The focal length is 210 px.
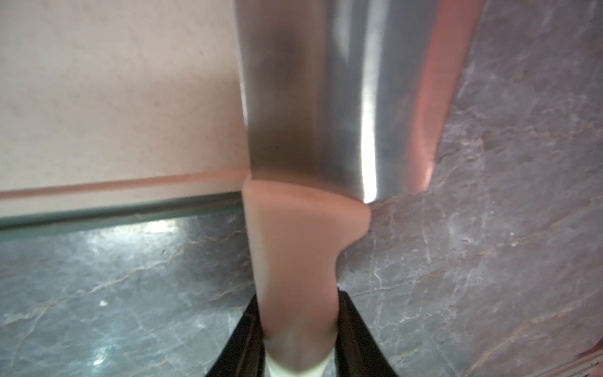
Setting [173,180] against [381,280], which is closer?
[173,180]

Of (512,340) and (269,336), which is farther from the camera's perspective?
(512,340)

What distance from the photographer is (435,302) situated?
0.134 metres

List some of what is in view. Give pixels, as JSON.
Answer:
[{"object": "knife", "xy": [304, 156]}]

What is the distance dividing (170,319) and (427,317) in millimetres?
150

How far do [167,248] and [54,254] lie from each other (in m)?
0.032

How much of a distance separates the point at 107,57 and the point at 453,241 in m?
0.154

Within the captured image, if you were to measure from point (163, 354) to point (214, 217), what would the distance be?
0.232ft

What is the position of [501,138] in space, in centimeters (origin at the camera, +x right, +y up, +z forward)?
(9.1, 2.0, 9.4)

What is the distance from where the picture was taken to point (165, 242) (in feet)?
0.247

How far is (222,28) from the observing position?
53mm

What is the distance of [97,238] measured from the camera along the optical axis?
0.227 ft

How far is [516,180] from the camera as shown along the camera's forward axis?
107mm

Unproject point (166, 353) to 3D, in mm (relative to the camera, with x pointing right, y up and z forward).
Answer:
(-60, -71, 96)

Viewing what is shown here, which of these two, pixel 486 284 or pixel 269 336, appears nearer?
pixel 269 336

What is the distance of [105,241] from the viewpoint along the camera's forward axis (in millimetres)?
70

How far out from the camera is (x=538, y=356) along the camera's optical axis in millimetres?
224

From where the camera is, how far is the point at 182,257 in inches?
3.12
